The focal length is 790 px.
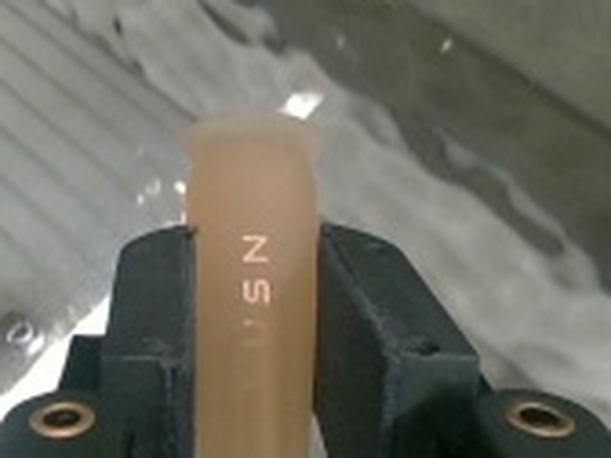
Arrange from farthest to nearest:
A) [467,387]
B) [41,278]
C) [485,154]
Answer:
[41,278] → [485,154] → [467,387]

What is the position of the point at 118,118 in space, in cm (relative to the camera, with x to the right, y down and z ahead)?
(-5.0, -3.0, 20.7)

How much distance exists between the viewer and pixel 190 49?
0.639 feet

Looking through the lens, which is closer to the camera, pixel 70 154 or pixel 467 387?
pixel 467 387

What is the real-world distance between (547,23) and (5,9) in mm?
143

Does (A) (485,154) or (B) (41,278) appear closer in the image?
(A) (485,154)

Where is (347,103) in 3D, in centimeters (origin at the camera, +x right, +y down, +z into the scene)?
(0.8, -2.7, 17.3)

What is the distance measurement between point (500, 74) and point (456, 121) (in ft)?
0.051

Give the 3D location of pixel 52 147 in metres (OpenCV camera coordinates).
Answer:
(-0.066, -0.021, 0.199)

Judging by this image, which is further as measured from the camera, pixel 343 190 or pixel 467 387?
pixel 343 190

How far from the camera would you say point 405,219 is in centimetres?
18.8

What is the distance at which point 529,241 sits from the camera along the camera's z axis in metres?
0.167

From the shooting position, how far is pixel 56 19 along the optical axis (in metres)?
0.217

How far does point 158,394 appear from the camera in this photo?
0.073 meters

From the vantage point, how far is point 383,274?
92 mm

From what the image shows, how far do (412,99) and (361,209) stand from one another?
4.3 centimetres

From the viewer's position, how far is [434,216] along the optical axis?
181mm

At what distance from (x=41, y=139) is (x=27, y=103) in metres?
0.012

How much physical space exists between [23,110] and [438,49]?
0.369 ft

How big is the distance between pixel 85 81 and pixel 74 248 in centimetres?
5.0

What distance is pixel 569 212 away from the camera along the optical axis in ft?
0.508

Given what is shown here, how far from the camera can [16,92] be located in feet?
0.670

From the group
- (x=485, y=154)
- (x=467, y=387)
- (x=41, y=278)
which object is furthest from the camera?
(x=41, y=278)
